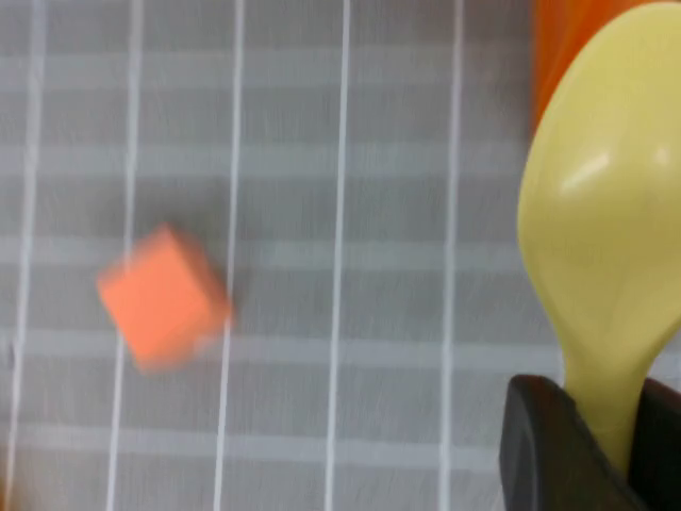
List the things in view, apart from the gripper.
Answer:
There is a yellow spoon, an orange block, a partly hidden orange-red object at the top right and a bit of something orange-brown at the bottom left.
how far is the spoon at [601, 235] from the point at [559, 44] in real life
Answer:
Approximately 151 millimetres
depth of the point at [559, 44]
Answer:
Approximately 236 millimetres
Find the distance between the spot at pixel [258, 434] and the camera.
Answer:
Approximately 290 millimetres
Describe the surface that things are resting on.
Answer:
Grey surface with a white grid pattern
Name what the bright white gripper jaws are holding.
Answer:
The jaws are black; they hold a yellow spoon.
